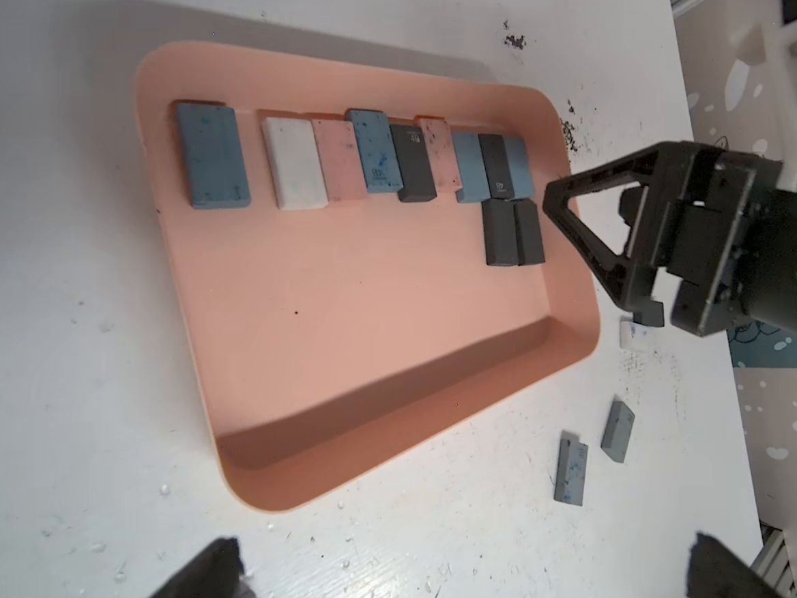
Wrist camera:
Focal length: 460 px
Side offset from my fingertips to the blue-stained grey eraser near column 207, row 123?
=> Left: 11.9 centimetres
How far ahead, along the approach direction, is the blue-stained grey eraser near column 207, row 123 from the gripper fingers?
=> 16.5 centimetres
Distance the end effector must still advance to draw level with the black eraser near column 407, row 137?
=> 23.8 centimetres
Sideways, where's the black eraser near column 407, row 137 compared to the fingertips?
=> Left: 3.4 centimetres
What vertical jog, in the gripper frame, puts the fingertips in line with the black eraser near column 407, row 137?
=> Up: 4.2 centimetres
